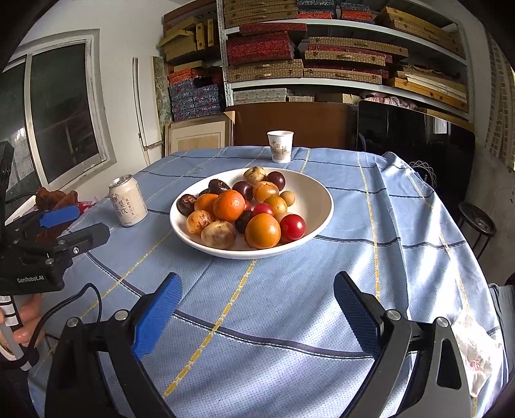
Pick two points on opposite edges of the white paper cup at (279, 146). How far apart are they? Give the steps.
Real span ~ 6.0 cm
Edge pixels: (270, 146), (292, 146)
Apparent span = 292 - 270 = 22 px
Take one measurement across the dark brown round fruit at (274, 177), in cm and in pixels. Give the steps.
Real span ~ 3.7 cm
Edge pixels: (269, 173), (284, 185)
Apparent span = sqrt((284 - 269)**2 + (185 - 173)**2) = 19 px
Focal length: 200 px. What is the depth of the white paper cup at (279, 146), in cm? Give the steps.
Distance = focal length * real span / apparent span = 200 * 6.0 / 22 = 54.5 cm
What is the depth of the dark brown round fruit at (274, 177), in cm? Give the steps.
Distance = focal length * real span / apparent span = 200 * 3.7 / 19 = 38.9 cm
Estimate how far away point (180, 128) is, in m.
1.416
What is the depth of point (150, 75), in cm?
115.1
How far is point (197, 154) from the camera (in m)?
0.688
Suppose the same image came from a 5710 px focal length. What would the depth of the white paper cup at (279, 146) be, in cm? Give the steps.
Distance = focal length * real span / apparent span = 5710 * 6.0 / 22 = 1557.3 cm
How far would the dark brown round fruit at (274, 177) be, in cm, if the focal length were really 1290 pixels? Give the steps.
Distance = focal length * real span / apparent span = 1290 * 3.7 / 19 = 251.2 cm
